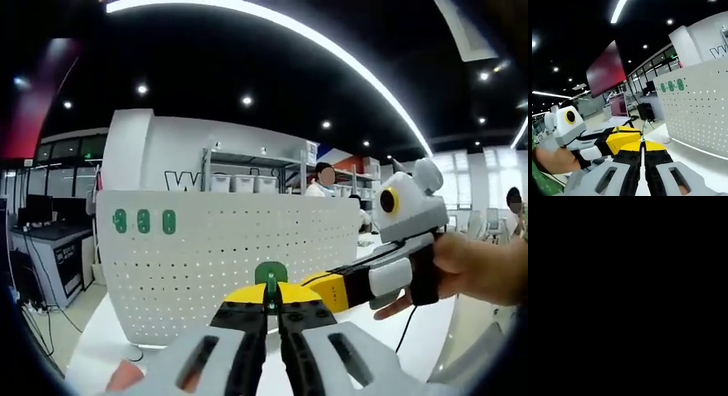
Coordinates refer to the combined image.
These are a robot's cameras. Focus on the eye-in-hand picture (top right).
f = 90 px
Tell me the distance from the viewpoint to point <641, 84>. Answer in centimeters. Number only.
559.8

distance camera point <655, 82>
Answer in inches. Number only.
16.4

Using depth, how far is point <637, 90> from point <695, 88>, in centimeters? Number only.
579.1

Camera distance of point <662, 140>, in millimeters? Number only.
456

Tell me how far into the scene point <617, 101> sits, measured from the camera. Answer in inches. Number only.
33.9

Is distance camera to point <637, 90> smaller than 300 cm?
nope

